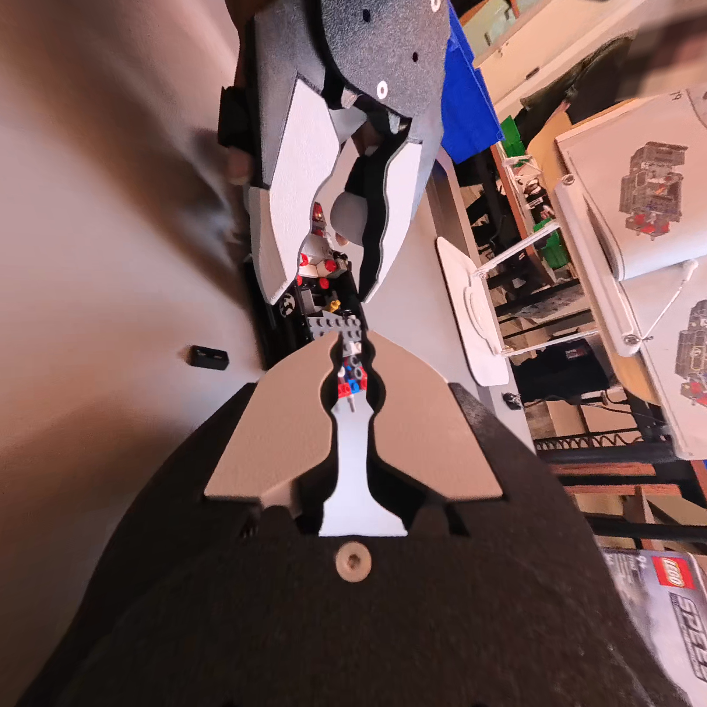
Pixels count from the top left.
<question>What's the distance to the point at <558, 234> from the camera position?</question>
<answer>about 186.8 centimetres</answer>
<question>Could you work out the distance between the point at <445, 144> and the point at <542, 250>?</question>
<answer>about 154.6 centimetres</answer>
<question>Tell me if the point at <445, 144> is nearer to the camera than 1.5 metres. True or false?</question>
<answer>true</answer>
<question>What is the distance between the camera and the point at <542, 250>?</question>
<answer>about 182.2 centimetres</answer>
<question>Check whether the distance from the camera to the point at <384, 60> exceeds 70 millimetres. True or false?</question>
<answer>true</answer>
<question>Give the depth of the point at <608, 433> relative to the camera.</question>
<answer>about 219.2 centimetres</answer>
